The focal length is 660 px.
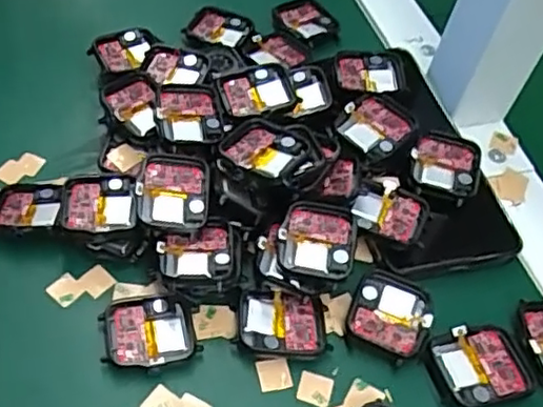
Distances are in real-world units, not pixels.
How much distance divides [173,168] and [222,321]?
3.27 inches

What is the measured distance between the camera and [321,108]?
41.1 centimetres

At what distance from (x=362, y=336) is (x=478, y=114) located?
0.174 meters

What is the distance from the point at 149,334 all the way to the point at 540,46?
0.270 meters

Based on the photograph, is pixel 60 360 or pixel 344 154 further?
pixel 344 154

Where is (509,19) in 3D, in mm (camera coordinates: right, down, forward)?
(125, -99, 375)

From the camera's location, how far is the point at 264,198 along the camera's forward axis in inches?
14.26

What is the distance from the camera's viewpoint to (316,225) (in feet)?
1.154

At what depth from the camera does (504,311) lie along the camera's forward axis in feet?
1.169

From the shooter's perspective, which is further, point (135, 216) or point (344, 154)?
point (344, 154)

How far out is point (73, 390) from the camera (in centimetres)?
30.9

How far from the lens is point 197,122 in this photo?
0.372 meters

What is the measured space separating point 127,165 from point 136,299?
0.081 meters

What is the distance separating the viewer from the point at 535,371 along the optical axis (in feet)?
1.109

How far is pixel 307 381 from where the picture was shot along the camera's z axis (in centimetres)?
32.6

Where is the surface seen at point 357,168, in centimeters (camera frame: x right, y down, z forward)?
(4.6, -1.9, 37.9)

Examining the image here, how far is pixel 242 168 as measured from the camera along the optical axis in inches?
13.58

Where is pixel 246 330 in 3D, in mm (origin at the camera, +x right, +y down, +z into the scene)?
(-13, 63, 330)

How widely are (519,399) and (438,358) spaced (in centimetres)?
3.9

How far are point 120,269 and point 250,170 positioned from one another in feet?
0.286

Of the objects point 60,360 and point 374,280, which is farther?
point 374,280
